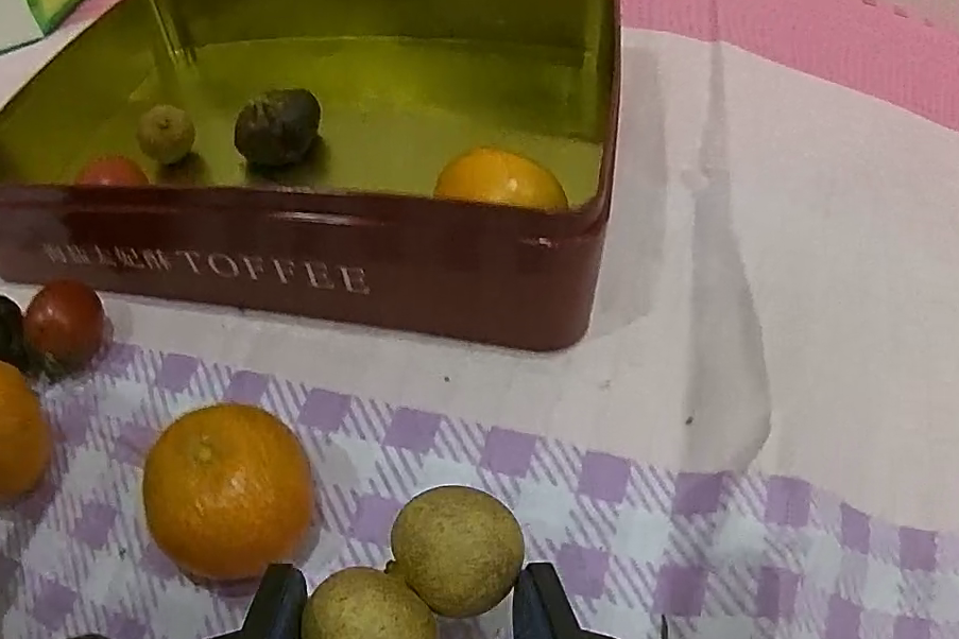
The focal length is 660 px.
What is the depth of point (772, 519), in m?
0.14
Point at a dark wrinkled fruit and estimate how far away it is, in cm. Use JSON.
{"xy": [279, 121], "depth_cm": 22.5}
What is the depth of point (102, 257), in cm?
19.8
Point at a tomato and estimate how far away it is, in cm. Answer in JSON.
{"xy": [67, 313], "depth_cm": 18.5}
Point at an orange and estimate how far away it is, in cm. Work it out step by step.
Position in the image: (226, 481)
Edges: (227, 403), (227, 580)
Size in the image = 580 - 403 = 177 px
Actual size ≈ 4.1 cm
Distance from the camera = focal length * actual size / size in the image = 660 * 4.1 / 177 = 15.3 cm
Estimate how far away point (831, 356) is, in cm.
17.3
